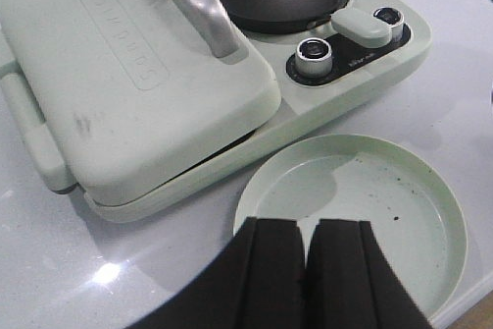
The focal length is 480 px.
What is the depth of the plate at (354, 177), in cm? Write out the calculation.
True size ≈ 18.0 cm
Opposite edges: (263, 164), (466, 255)
Apparent size = √((466 - 263)² + (255 - 164)²) = 222 px
Depth = focal length · true size / apparent size = 480 · 18.0 / 222 = 38.9 cm
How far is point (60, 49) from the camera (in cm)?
38.9
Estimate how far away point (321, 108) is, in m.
0.419
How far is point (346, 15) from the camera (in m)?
0.430
